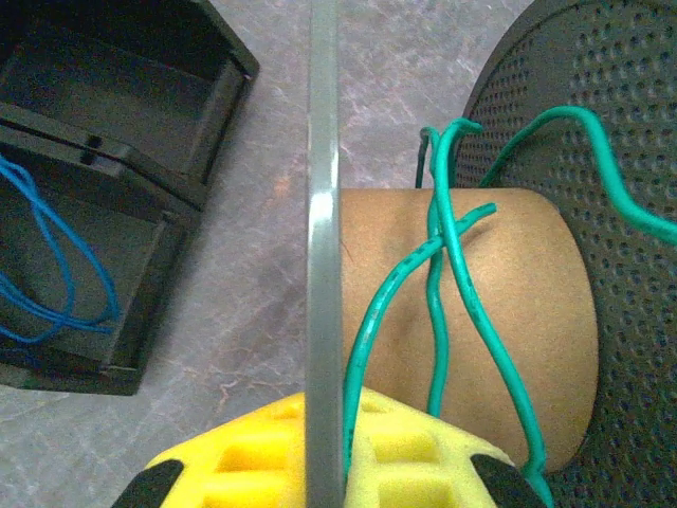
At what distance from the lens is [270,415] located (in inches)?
3.05

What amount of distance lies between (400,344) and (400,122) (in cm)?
28.4

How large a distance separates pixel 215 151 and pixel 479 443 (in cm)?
25.9

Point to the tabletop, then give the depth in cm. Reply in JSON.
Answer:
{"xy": [254, 318], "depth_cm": 29.7}

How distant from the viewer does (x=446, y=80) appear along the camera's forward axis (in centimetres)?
37.2

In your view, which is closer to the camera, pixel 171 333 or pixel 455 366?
pixel 455 366

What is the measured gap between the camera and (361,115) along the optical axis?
347mm

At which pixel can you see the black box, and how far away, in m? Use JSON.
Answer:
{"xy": [227, 64], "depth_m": 0.286}

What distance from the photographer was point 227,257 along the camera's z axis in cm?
30.2

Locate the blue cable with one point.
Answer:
[53,238]

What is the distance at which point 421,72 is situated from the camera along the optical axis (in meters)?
0.368

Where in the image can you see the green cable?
(453, 245)

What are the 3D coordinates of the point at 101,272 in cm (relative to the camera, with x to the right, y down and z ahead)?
(-13.4, 1.0, 23.8)

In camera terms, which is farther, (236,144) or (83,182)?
(236,144)

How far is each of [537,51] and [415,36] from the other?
0.287 metres

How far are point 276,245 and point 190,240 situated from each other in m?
0.064

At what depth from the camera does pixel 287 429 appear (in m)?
0.072

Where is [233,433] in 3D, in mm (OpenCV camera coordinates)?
(-17, 31, 71)

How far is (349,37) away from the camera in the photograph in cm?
36.1

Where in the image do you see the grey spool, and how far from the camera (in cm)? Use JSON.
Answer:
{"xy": [323, 159], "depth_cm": 5.4}

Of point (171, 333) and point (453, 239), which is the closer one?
point (453, 239)

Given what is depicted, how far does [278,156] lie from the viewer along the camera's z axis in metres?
0.325
